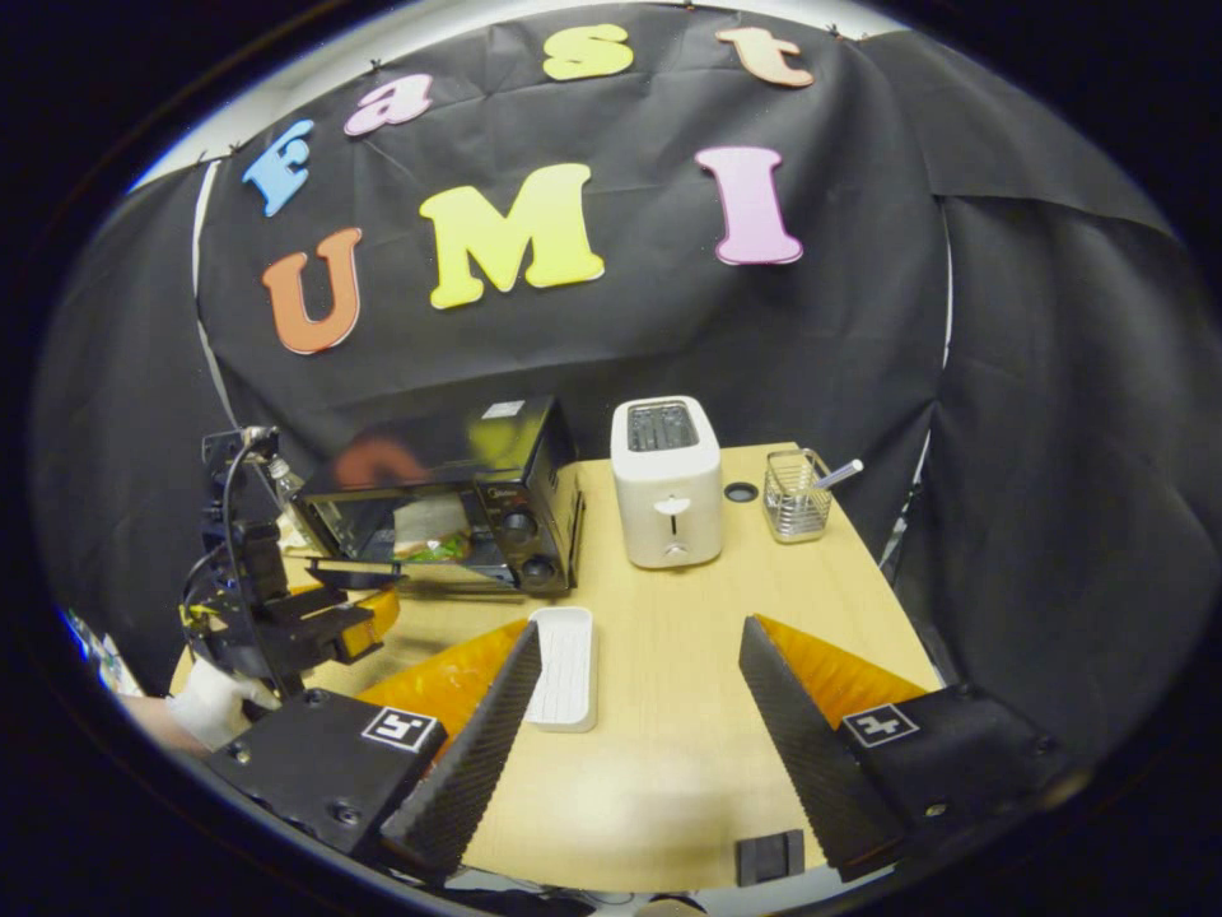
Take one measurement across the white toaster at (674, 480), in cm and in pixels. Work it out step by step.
Physical size ≈ 11.9 cm
Endpoints: (615, 487), (721, 476)
Size in the image = √((721 − 615)² + (487 − 476)²) = 107 px
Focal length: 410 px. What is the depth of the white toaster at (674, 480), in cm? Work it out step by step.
Depth = focal length × physical size ÷ size in the image = 410 × 11.9 ÷ 107 = 45.6 cm
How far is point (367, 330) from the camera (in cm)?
71.9
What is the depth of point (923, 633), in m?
0.803
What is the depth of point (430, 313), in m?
0.715
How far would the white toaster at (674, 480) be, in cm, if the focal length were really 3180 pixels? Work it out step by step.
Depth = focal length × physical size ÷ size in the image = 3180 × 11.9 ÷ 107 = 353.7 cm
